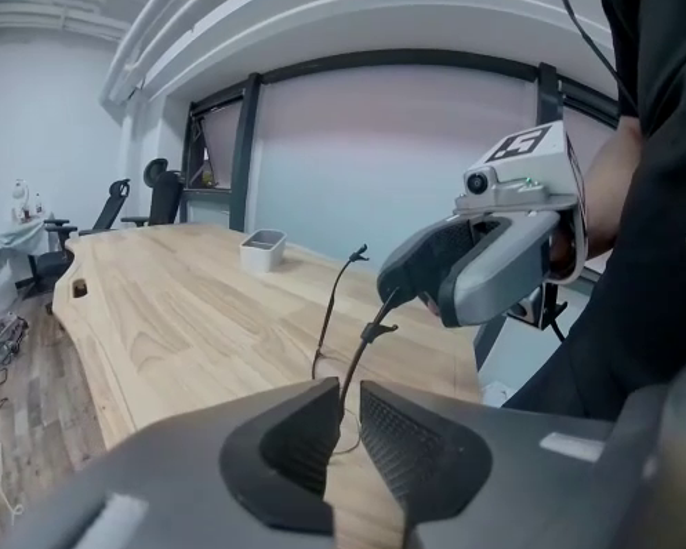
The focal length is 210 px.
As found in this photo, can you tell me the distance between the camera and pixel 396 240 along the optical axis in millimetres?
1044

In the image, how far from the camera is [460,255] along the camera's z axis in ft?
0.490

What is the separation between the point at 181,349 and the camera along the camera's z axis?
22.6 centimetres

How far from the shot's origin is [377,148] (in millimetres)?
973

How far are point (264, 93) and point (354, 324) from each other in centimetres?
174.1

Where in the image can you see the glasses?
(351,367)

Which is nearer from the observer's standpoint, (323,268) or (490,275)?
(490,275)

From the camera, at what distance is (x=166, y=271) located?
0.428m

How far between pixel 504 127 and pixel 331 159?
2.940 ft

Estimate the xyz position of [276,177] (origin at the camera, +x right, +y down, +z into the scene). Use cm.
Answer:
(-44.8, -66.0, 130.0)

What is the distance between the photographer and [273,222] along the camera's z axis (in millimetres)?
1399

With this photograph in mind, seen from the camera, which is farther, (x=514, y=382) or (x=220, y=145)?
(x=220, y=145)

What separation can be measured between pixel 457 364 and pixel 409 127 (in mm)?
1058

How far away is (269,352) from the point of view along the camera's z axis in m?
0.266

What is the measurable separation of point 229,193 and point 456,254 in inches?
66.83

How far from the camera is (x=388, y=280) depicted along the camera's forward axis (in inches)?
5.11

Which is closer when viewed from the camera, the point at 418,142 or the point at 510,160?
the point at 510,160

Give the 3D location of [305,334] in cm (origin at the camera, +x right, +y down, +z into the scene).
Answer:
(-5.9, 9.6, 31.9)

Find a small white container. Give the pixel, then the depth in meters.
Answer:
(262, 251), 0.520 meters
